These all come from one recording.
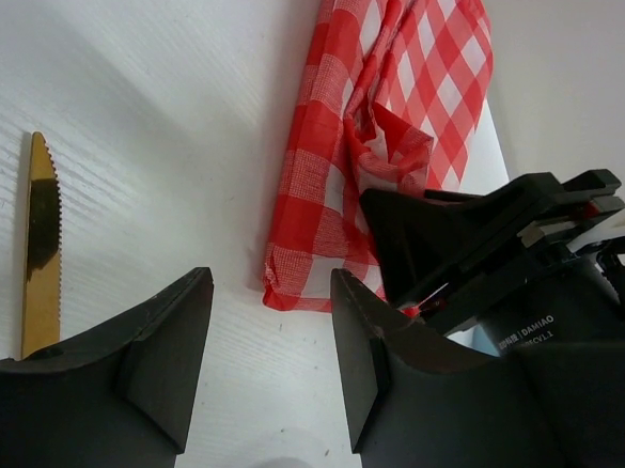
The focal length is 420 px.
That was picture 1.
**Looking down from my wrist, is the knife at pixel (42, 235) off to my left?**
Yep.

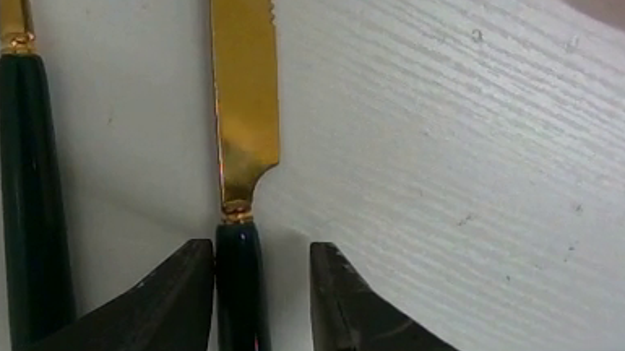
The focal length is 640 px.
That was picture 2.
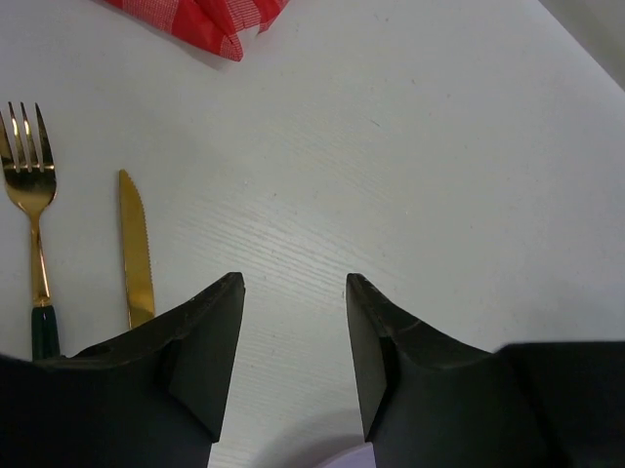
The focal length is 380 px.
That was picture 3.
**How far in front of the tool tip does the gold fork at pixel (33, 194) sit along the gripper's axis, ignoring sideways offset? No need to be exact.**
71 mm.

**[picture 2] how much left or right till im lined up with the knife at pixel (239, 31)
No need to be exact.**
Left 7 mm.

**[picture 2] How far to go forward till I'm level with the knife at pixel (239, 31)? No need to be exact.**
38 mm.

